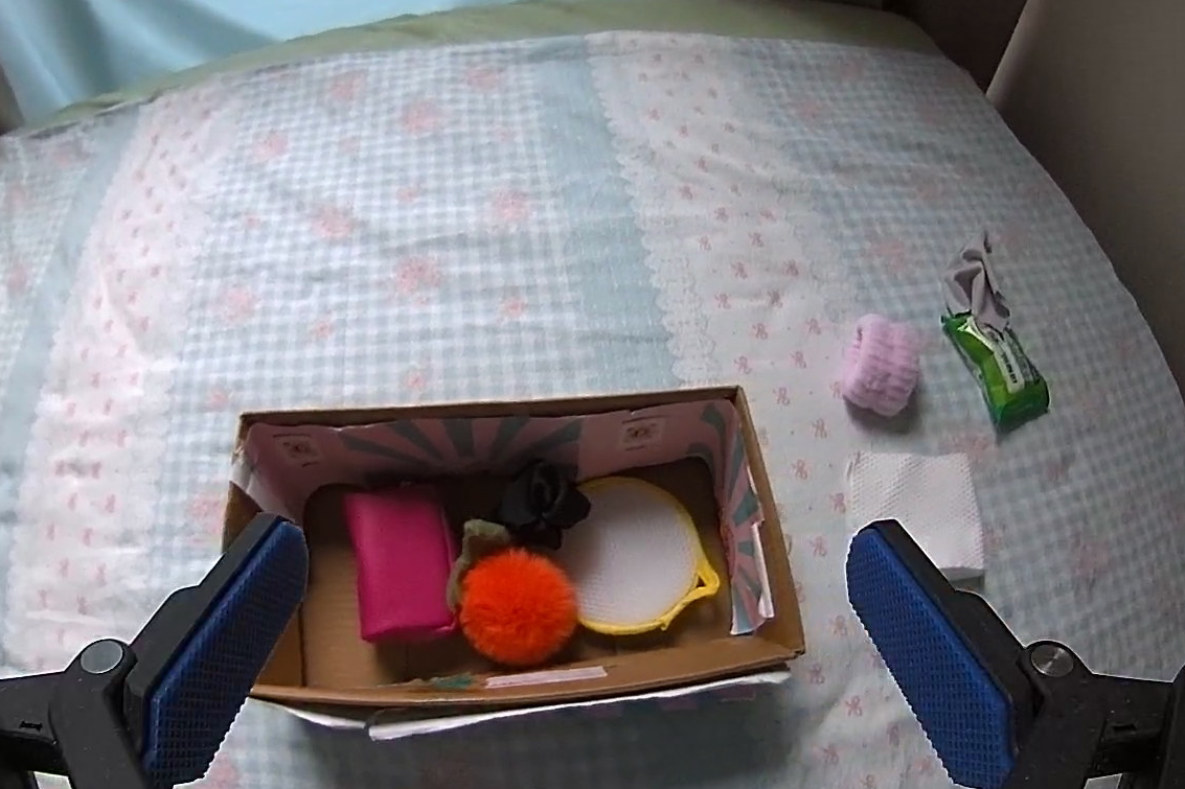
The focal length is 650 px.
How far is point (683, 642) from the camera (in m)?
0.389
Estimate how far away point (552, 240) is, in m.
0.566
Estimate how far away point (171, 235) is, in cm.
57.5
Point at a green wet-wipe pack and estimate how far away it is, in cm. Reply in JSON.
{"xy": [1018, 394], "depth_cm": 45.4}
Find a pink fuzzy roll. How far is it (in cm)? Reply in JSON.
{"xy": [879, 380], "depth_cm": 45.8}
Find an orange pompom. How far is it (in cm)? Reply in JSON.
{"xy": [518, 611], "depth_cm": 34.8}
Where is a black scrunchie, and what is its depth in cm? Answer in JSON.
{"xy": [541, 503], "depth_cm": 38.1}
